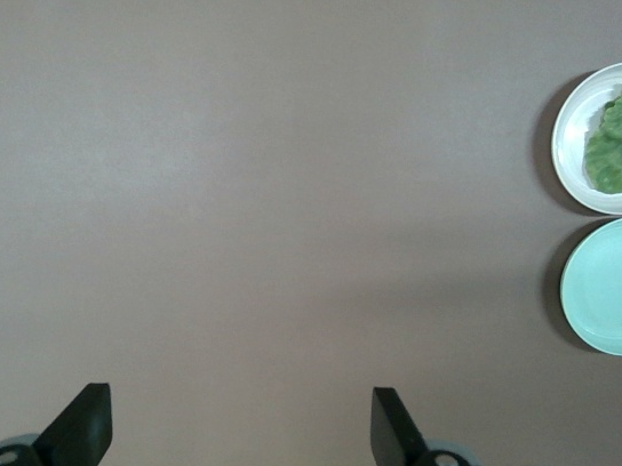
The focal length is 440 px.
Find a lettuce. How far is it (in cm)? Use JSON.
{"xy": [611, 145], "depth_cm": 58.8}
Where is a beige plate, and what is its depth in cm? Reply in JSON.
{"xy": [569, 145], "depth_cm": 59.7}
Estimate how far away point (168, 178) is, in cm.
61.6
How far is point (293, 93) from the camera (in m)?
0.600
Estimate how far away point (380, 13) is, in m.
0.587
